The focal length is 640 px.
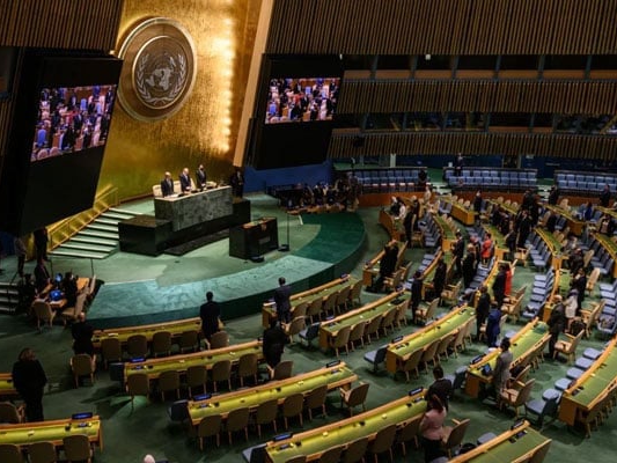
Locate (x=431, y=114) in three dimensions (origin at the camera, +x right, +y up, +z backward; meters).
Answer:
(5.42, 5.19, -28.53)

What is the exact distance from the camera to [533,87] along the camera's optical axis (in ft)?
81.1

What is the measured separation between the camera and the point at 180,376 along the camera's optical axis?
10827 millimetres

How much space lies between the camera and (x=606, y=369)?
11.1m

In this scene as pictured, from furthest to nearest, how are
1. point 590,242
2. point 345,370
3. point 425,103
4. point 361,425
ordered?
1. point 425,103
2. point 590,242
3. point 345,370
4. point 361,425

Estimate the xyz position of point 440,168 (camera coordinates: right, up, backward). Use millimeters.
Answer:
(6828, 3265, -33457)

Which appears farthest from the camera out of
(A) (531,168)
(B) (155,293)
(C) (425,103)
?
(A) (531,168)

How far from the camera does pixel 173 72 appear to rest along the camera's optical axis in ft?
67.5

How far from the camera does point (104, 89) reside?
49.4 ft

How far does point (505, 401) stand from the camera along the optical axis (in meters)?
10.6

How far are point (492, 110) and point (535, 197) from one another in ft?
14.9

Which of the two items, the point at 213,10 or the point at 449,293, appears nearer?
the point at 449,293

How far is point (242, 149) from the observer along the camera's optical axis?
72.5ft

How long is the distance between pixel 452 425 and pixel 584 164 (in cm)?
2252

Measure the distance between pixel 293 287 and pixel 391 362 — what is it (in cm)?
458

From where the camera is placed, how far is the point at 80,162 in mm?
15048

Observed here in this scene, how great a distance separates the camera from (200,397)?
977 centimetres

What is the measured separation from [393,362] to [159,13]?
44.0 feet

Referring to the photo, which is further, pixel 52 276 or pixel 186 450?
pixel 52 276

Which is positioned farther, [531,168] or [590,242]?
[531,168]

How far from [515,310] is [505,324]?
1.28 feet

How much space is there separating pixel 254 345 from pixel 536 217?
13064 millimetres

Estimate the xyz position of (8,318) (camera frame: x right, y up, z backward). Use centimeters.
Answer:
(-675, -197, -1445)
